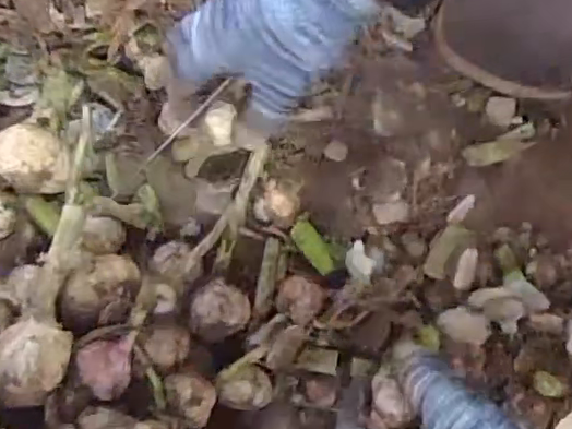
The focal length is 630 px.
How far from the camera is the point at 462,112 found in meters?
0.48

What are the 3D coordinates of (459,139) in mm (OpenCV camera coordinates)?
(131, -57, 478)

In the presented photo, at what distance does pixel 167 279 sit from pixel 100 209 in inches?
3.10

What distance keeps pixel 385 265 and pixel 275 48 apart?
0.18m

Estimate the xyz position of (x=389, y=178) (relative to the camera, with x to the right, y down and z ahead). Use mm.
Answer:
(76, -27, 465)

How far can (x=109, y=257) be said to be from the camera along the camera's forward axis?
0.42 metres

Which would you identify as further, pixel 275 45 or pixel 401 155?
pixel 401 155

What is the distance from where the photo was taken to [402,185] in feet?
1.52

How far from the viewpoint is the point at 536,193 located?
473 mm

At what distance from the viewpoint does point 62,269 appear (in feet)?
1.29

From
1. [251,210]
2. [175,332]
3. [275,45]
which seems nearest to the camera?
[275,45]

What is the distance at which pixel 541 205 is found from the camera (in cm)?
47.2

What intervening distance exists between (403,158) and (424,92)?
0.06m

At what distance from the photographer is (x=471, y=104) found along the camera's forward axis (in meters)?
0.48

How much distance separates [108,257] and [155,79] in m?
0.14

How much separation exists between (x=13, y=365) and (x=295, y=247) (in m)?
0.20

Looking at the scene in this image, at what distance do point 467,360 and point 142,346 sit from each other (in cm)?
22.0

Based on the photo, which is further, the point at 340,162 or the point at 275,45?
the point at 340,162

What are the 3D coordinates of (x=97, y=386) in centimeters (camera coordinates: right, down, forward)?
(-11.1, 10.1, 37.3)

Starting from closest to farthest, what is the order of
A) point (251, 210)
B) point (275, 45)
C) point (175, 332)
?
point (275, 45) < point (175, 332) < point (251, 210)

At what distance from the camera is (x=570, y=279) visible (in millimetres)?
446

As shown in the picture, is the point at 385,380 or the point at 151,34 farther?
the point at 151,34

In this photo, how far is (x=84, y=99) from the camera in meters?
0.46
